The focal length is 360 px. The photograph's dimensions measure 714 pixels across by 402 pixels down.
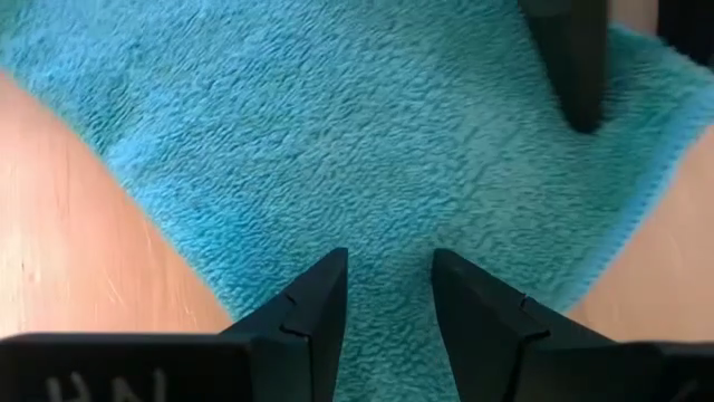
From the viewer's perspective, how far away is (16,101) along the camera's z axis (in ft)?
0.564

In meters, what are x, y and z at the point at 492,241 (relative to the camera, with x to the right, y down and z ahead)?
(0.041, 0.011, 0.110)

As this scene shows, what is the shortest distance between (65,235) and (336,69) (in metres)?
0.135

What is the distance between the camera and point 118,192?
0.491ft

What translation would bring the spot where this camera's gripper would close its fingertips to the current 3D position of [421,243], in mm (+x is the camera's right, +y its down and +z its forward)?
(9, -7, 5)

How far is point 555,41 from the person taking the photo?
0.343 feet

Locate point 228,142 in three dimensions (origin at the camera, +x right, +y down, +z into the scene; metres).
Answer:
(-0.051, -0.024, 0.138)

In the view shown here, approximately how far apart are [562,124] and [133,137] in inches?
6.32

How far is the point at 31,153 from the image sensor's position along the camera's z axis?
6.48 inches

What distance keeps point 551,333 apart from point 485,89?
0.087 m

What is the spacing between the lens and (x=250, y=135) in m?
0.137

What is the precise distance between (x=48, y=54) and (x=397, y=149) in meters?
0.169

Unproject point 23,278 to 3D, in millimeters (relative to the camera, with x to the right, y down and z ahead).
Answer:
(-145, 32, 154)

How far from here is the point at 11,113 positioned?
0.171 m

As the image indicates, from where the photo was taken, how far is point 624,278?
0.337 feet

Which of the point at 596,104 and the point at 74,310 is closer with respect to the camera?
the point at 596,104

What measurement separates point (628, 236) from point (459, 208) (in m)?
0.049

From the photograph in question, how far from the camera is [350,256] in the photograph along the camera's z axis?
11.8cm

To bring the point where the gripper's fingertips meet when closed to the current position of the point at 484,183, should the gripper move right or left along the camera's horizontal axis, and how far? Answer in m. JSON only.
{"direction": "right", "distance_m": 0.030}

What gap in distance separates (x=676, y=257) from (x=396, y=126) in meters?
0.091

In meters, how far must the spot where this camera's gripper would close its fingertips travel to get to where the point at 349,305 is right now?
0.019

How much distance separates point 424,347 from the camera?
0.109 m

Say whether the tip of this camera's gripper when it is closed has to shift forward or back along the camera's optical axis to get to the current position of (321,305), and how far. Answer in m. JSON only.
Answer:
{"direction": "back", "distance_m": 0.040}

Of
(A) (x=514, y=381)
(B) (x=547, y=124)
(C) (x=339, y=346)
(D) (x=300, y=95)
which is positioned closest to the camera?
(A) (x=514, y=381)

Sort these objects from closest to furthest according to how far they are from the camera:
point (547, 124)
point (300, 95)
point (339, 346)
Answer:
point (339, 346), point (547, 124), point (300, 95)

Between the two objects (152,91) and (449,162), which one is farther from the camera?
(152,91)

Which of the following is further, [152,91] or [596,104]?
[152,91]
